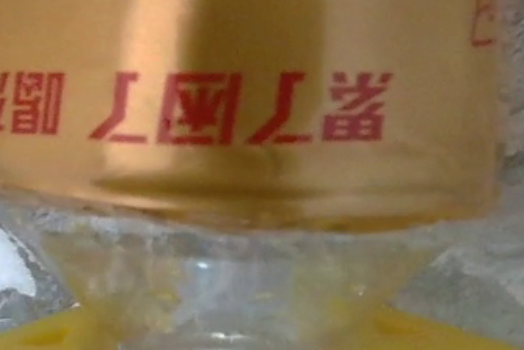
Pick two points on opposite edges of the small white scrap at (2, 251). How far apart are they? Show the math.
Real span ~ 1.5 cm
Endpoints: (1, 228), (5, 290)
Span in pixels = sqrt((5 - 1)**2 + (290 - 228)**2) = 62 px
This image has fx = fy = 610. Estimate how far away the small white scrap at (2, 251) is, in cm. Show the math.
Distance = focal length * real span / span in pixels = 610 * 1.5 / 62 = 14.8 cm
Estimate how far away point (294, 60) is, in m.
0.052
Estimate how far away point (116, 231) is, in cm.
6.2
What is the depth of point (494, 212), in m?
0.093
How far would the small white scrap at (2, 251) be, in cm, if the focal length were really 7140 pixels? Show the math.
Distance = focal length * real span / span in pixels = 7140 * 1.5 / 62 = 172.7 cm
